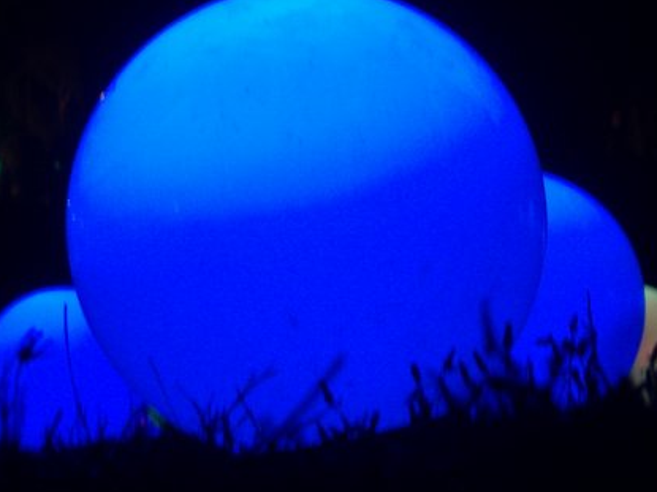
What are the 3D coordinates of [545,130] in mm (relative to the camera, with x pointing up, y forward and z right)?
(836, 9222, 1569)

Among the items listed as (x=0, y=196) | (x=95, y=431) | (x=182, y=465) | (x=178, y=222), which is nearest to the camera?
(x=182, y=465)

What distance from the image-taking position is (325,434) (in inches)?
124

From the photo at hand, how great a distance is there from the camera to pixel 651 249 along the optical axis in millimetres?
8752

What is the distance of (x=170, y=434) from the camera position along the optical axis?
324 centimetres

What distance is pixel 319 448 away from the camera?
2.93 metres

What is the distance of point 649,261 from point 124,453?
6.33m

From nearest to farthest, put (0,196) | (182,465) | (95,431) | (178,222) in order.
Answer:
1. (182,465)
2. (178,222)
3. (95,431)
4. (0,196)

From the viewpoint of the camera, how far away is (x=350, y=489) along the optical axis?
2471 mm

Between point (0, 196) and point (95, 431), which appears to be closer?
point (95, 431)

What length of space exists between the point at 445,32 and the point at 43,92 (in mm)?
12871

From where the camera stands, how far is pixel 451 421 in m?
2.93

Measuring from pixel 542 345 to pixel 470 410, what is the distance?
2.11 feet

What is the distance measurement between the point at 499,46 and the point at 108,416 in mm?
5090

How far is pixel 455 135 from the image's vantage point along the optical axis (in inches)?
135

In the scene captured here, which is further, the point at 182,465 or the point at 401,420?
the point at 401,420

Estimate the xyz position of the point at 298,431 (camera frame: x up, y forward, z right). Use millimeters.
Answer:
(-477, 3301, -77)

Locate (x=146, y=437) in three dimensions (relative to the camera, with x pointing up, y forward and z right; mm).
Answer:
(-490, 3279, -466)

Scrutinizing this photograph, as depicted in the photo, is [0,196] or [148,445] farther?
[0,196]

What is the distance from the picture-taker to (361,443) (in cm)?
288

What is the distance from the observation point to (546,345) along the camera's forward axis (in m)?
3.95

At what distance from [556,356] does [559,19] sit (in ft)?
20.7

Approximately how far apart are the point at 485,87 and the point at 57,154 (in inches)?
360
